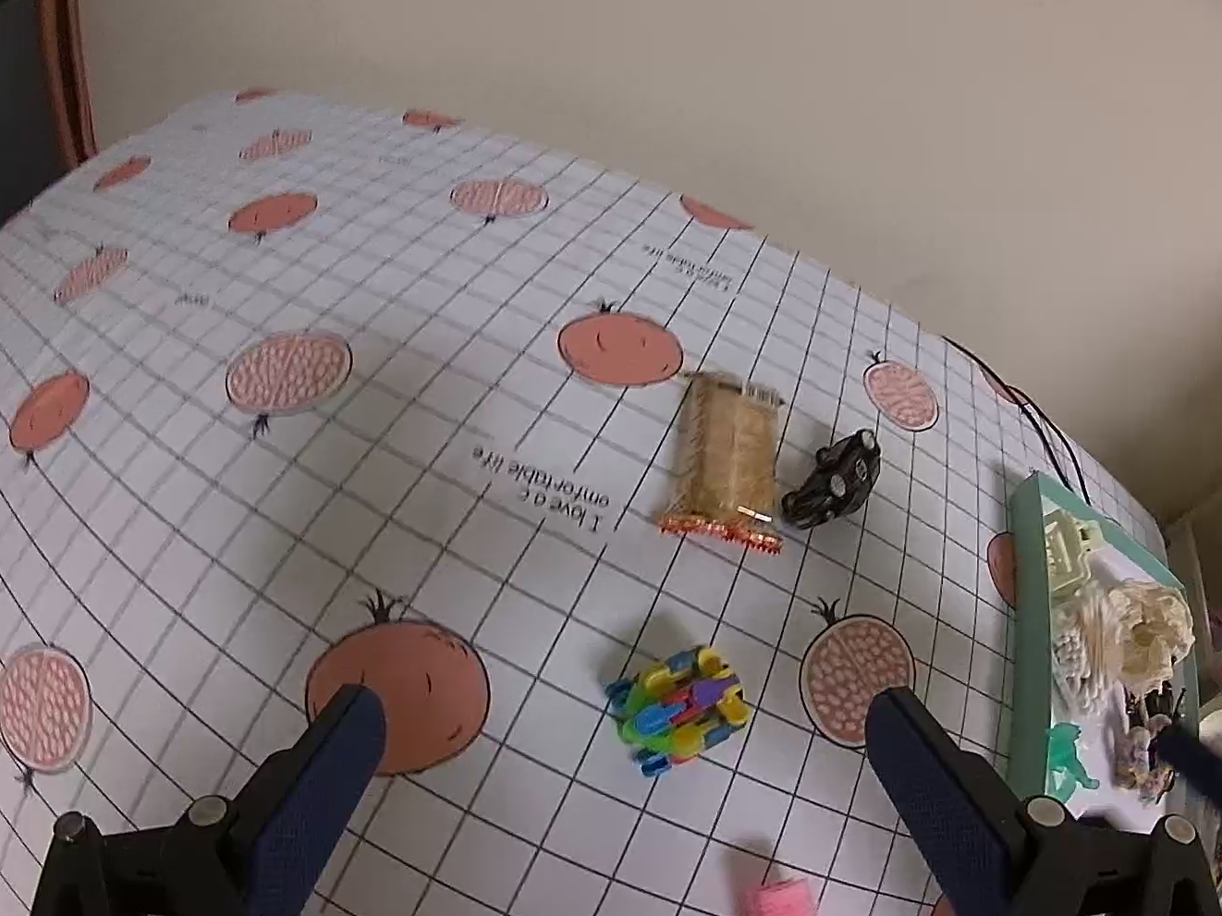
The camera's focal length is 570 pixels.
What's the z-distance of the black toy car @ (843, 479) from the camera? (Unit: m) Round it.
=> About 0.26 meters.
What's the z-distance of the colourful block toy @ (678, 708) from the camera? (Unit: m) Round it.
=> About 0.18 meters.
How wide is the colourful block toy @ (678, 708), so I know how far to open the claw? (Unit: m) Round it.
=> About 0.05 meters.
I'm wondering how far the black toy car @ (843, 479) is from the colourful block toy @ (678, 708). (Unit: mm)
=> About 142 millimeters.
